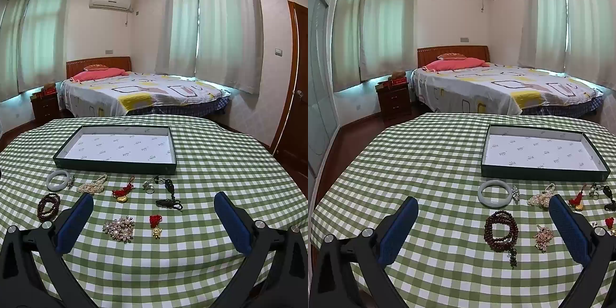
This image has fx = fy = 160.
far object the point at <615, 110> vs the point at <377, 215> ... The point at <615, 110>.
the point at <428, 39>/the point at <370, 200> farther from lens ... The point at <428, 39>.
lens-to-point at <518, 59> distance ... 2.05 m.
point-to-point distance the point at <441, 107>–the point at <615, 110> ... 1.88 m.
sensor-to-point at <441, 107> distance ... 1.46 m.
distance the point at <377, 215> to the point at <428, 39> ... 2.70 m.
